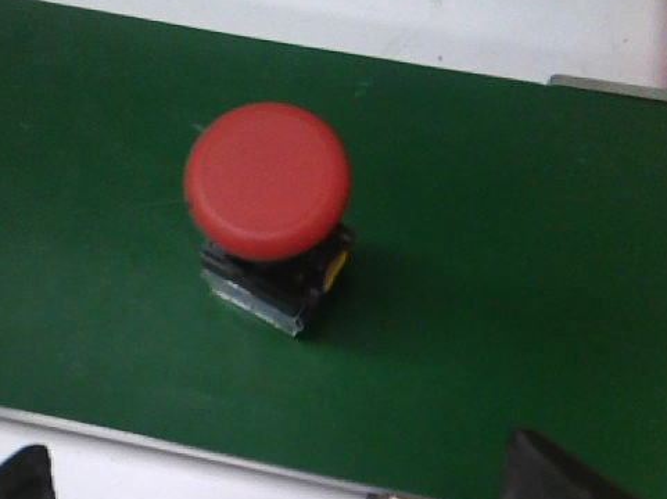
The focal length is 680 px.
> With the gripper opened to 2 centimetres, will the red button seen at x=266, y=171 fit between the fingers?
nope
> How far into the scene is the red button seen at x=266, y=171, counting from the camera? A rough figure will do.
16 centimetres
